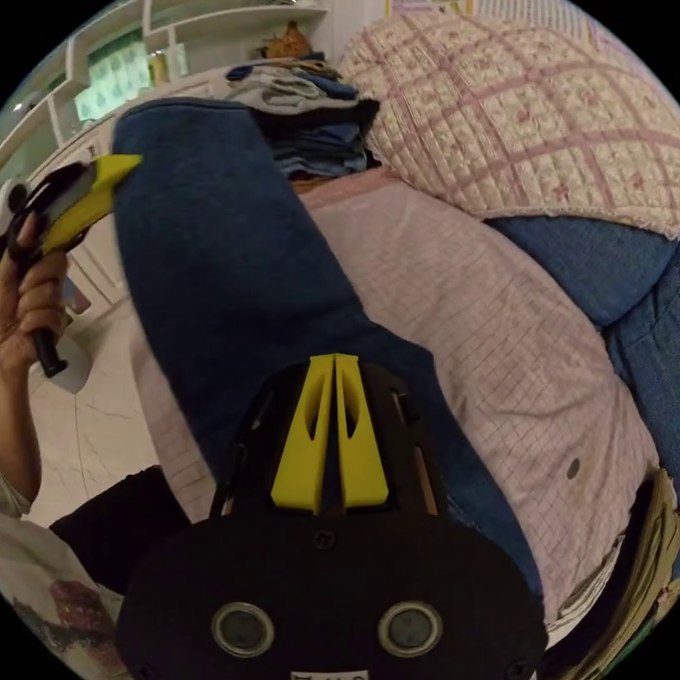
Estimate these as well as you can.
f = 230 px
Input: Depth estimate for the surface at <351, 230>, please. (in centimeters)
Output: around 65.1 cm
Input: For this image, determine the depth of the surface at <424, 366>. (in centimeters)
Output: around 38.5 cm
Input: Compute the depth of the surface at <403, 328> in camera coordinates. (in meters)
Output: around 0.470 m
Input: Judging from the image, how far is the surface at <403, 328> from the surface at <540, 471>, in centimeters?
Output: around 40.7 cm
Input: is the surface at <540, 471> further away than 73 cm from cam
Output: no
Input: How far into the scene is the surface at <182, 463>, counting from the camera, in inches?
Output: around 13.2 in
